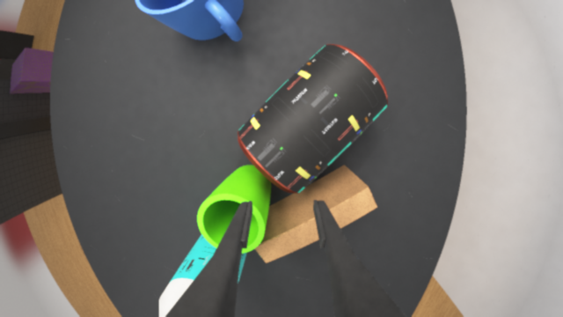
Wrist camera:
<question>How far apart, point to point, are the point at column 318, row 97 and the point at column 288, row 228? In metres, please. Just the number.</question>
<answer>0.100</answer>
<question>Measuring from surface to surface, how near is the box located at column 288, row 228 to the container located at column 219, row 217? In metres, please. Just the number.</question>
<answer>0.007</answer>
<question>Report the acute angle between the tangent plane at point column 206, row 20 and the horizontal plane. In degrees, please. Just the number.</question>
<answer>87</answer>
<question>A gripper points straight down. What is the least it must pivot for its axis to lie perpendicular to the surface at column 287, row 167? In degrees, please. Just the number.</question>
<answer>13</answer>
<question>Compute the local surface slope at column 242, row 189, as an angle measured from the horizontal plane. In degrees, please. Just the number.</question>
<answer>90</answer>
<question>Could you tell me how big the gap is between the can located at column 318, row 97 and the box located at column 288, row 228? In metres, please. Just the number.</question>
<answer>0.013</answer>
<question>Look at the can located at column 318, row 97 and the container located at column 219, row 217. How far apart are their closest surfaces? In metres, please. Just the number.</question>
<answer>0.014</answer>
